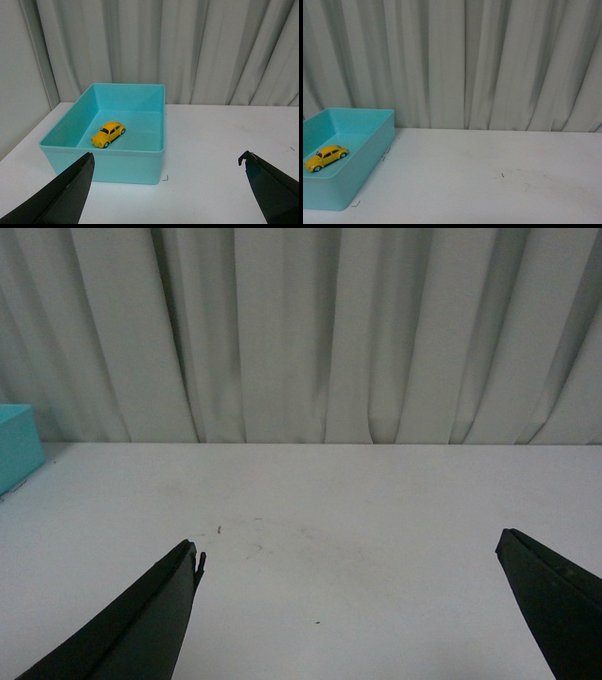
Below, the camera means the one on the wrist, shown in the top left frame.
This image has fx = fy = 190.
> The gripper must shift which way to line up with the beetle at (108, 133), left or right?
left
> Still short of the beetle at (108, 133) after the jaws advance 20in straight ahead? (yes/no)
No.
